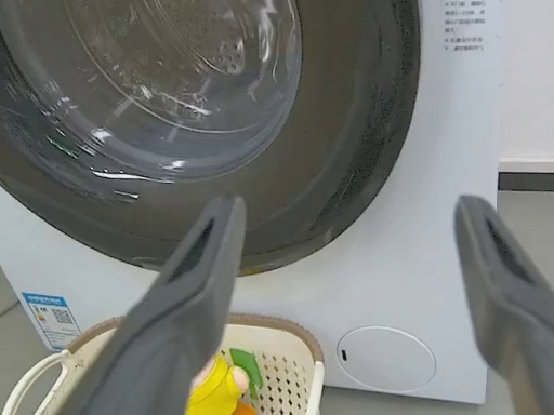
Quick one: is the round white cover under 2 inches wide? Write 1 for yes and 0 for no. Answer: 0
Depth of the round white cover from the viewer, in inches? No need to be exact. Answer: 24 inches.
